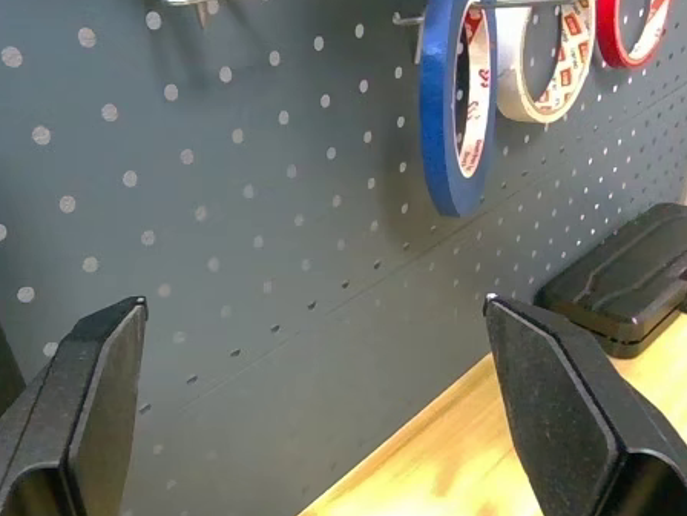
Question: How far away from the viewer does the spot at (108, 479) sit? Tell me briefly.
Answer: Roughly 8.8 centimeters.

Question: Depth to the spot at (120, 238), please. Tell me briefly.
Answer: About 20.7 centimeters from the camera.

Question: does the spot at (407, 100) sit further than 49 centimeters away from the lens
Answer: Nope.

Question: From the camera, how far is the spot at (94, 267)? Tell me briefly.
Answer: 20.3 centimeters from the camera.

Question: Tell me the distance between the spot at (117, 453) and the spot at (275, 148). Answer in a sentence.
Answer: It's about 16.9 centimeters.

